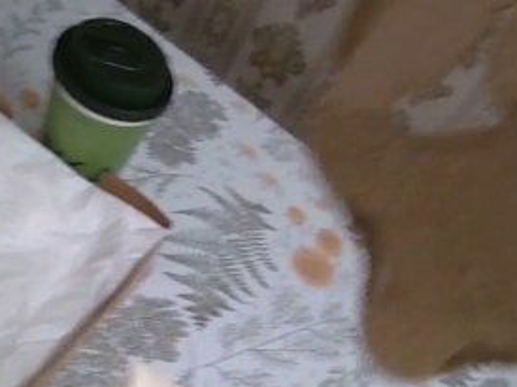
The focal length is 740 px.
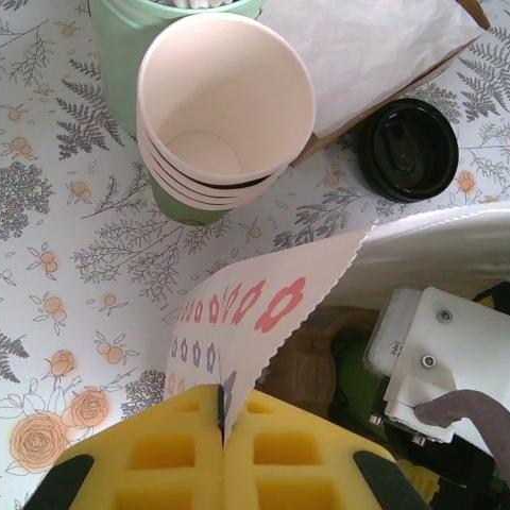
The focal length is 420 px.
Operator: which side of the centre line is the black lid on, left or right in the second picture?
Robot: Right.
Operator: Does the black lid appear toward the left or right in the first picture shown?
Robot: Left.
